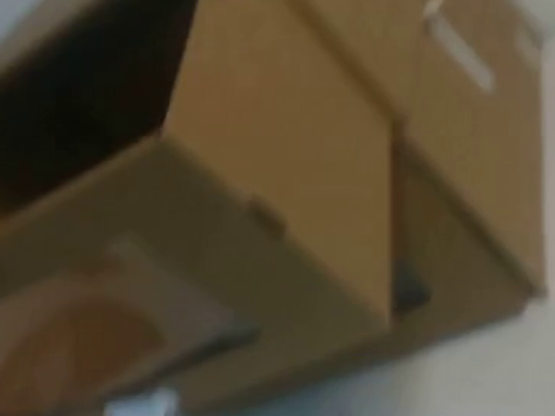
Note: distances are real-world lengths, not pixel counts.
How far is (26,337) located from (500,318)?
250mm

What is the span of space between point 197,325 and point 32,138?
20.9cm

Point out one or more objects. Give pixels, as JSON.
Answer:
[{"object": "drawer", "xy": [110, 274]}]

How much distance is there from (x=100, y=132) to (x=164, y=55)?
0.229ft

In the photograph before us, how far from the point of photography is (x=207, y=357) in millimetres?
408

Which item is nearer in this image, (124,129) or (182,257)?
(182,257)

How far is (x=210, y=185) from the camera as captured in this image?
32.2 cm

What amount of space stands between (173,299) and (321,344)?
6.5 centimetres

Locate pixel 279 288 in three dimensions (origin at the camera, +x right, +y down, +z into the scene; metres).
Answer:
(0.001, 0.031, 0.359)

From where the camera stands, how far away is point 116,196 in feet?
1.094

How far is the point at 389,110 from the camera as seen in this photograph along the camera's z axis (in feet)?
1.461

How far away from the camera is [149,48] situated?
0.498m

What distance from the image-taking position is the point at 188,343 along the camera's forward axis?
0.404 meters

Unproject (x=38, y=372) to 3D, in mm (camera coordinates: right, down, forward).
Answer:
(-113, 78, 438)

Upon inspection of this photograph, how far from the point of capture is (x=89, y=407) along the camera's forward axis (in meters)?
0.452

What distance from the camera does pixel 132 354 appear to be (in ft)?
1.371
